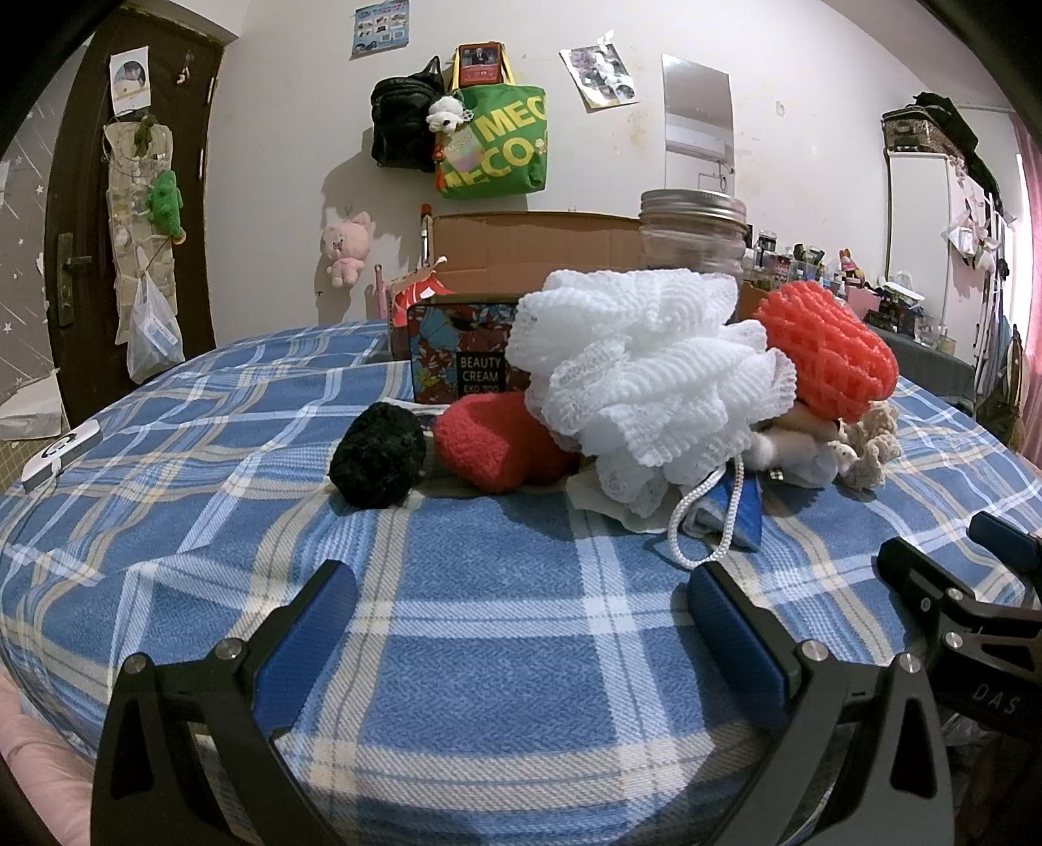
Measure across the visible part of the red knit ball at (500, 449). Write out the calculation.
True span ≈ 4.2 cm
Endpoints: (458, 400), (528, 481)
Span in the image = √((528 − 458)² + (481 − 400)²) = 107 px
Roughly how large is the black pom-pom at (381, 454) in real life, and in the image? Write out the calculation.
True span ≈ 4.1 cm
Endpoints: (351, 505), (409, 410)
Span in the image = √((409 − 351)² + (505 − 410)²) = 111 px
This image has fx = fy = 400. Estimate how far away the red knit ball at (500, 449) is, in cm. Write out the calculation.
Distance = focal length × true span ÷ span in the image = 400 × 4.2 ÷ 107 = 15.7 cm
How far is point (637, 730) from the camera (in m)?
0.069
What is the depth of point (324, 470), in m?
0.162
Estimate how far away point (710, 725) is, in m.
0.067
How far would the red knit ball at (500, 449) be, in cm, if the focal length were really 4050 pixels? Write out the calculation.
Distance = focal length × true span ÷ span in the image = 4050 × 4.2 ÷ 107 = 159.0 cm
